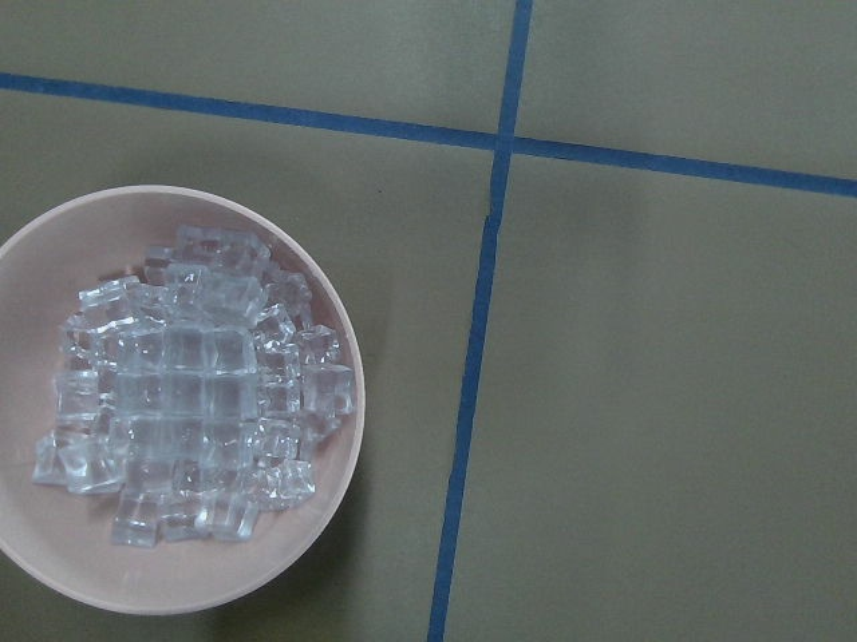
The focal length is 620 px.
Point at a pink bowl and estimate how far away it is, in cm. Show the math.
Position in the image: (94, 237)
Opposite edges: (182, 189), (182, 611)
Apparent size = 611 - 189 = 422 px
True size ≈ 19.8 cm
Distance from the camera = focal length * true size / apparent size = 620 * 19.8 / 422 = 29.1 cm
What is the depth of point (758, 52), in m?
0.37
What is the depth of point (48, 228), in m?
0.29
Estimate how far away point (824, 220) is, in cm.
37.5
